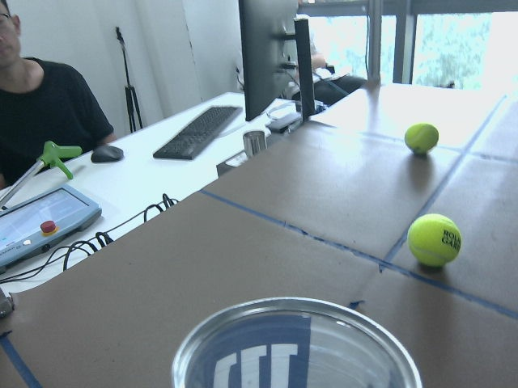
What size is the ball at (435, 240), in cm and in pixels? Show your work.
Real size ≈ 6.7 cm
Endpoints: (415, 220), (453, 258)
Size in the image = √((453 − 415)² + (258 − 220)²) = 54 px
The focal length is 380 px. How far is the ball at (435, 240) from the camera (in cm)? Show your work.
Depth = focal length × real size ÷ size in the image = 380 × 6.7 ÷ 54 = 47.1 cm
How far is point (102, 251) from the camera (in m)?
0.631
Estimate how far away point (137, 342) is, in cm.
46.3
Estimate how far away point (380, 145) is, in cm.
86.7
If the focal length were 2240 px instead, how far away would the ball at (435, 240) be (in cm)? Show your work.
Depth = focal length × real size ÷ size in the image = 2240 × 6.7 ÷ 54 = 277.9 cm
